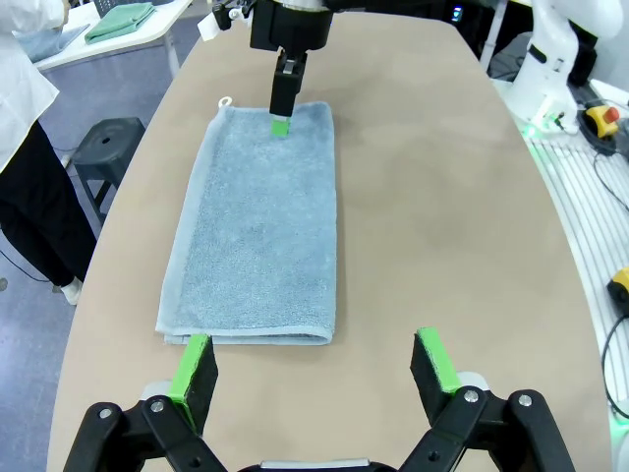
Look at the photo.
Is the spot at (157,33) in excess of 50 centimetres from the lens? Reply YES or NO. YES
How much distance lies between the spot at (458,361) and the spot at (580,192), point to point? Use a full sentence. Going straight from the spot at (458,361) to the spot at (580,192) covers 58.5 centimetres.
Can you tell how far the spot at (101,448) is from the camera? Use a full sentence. Relative to the camera, the spot at (101,448) sits at a depth of 6.8 centimetres.
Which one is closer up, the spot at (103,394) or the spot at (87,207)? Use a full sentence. Of the spot at (103,394) and the spot at (87,207), the camera is closer to the spot at (103,394).
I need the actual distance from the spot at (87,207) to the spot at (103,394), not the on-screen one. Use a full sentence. A straight line from the spot at (87,207) to the spot at (103,394) would be 160.5 centimetres long.
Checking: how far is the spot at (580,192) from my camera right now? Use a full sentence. The photo places the spot at (580,192) at a depth of 62.1 centimetres.
